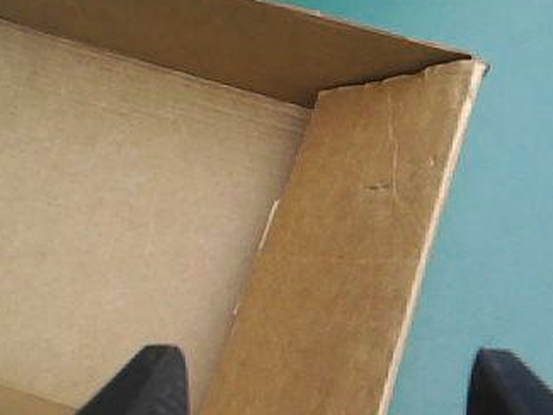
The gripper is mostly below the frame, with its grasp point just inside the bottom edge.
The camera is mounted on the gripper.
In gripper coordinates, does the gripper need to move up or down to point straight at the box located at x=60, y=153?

Down.

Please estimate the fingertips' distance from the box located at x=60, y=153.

About 35.2 cm.

